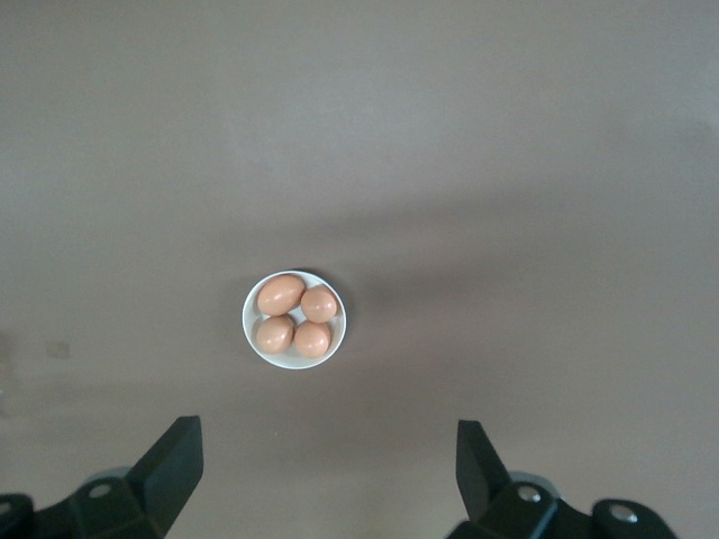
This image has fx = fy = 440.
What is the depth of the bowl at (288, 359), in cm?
51.8
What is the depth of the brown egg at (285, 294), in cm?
50.1
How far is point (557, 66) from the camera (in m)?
0.48
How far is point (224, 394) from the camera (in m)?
0.57
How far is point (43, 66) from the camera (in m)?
0.48
